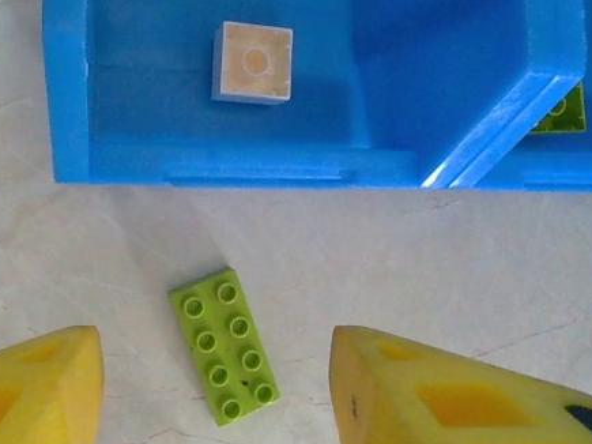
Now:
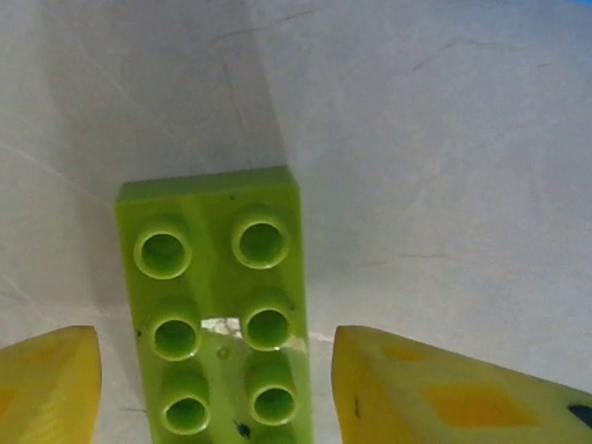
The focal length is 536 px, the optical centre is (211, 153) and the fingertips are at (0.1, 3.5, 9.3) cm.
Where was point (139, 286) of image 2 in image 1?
[188, 324]
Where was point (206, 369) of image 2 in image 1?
[222, 354]
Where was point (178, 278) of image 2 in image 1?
[202, 315]
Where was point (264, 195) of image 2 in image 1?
[224, 276]
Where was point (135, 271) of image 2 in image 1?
[185, 318]
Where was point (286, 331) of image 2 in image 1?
[247, 326]
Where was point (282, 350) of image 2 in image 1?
[247, 335]
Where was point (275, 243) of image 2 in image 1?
[232, 292]
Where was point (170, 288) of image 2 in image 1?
[199, 321]
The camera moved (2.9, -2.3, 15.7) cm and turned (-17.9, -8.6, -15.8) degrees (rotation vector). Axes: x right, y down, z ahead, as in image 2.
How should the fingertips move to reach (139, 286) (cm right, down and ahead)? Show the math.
Match in image 1: (188, 324)
Lens distortion: small
Corrected for the turn = (188, 324) rotated by (17.9, 8.6, 15.8) degrees = (246, 152)
Shift in y = 152 - 286 = -134 px
Pixels from centre = 152 - 153 = -1 px
Depth = (focal length * move down - pixels from centre * move ahead) / shift = (536 * (-2.3) - (-1) * 15.7) / (-134) = (-1232.8 - (-15.7)) / (-134) = -1217.1 / (-134) = 9.1 cm
Right of the camera = (x - centre x) * depth / focal length = (139 - 211) * 9.1 / 536 = -1.2 cm
Down from the camera = (y - centre y) * depth / focal length = (286 - 153) * 9.1 / 536 = 2.3 cm
Offset = (right, down, depth) - fingertips = (-1.2, 2.3, 9.1) - (0.1, 3.5, 9.3) = (-1.3, -1.2, -0.2) cm
Would closing now pinch that exact spot? maybe
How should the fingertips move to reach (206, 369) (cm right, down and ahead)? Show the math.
Match in image 1: (222, 354)
Lens distortion: small
Corrected for the turn = (222, 354) rotated by (17.9, 8.6, 15.8) degrees = (270, 187)
Shift in y = 187 - 369 = -182 px
Pixels from centre = 187 - 153 = 34 px
Depth = (focal length * move down - pixels from centre * move ahead) / shift = (536 * (-2.3) - 34 * 15.7) / (-182) = (-1232.8 - 533.8) / (-182) = -1766.6 / (-182) = 9.7 cm
Right of the camera = (x - centre x) * depth / focal length = (206 - 211) * 9.7 / 536 = -0.1 cm
Down from the camera = (y - centre y) * depth / focal length = (369 - 153) * 9.7 / 536 = 3.9 cm
Offset = (right, down, depth) - fingertips = (-0.1, 3.9, 9.7) - (0.1, 3.5, 9.3) = (-0.2, 0.4, 0.4) cm
Would closing now pinch that exact spot? yes
